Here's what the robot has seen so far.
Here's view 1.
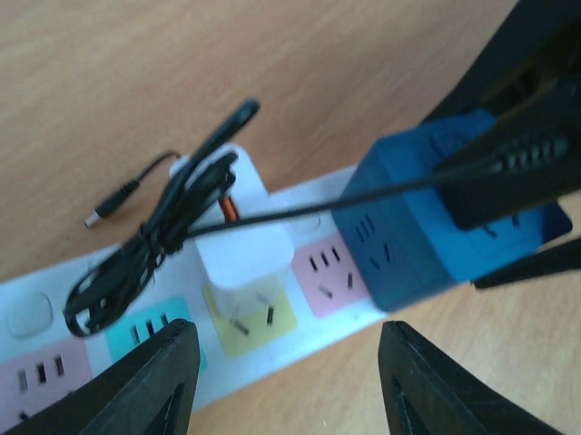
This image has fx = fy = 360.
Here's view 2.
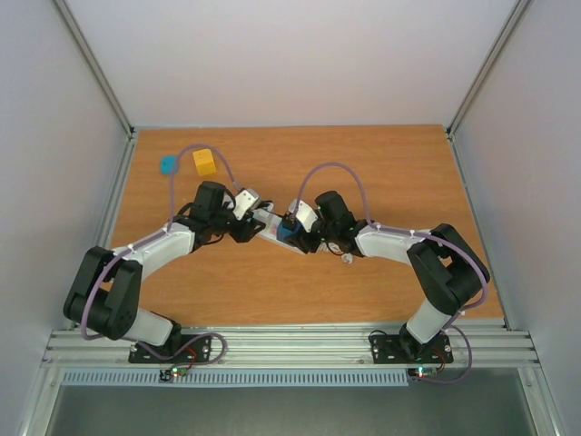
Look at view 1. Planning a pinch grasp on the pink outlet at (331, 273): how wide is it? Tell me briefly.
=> About 2.9 centimetres, judging by the image.
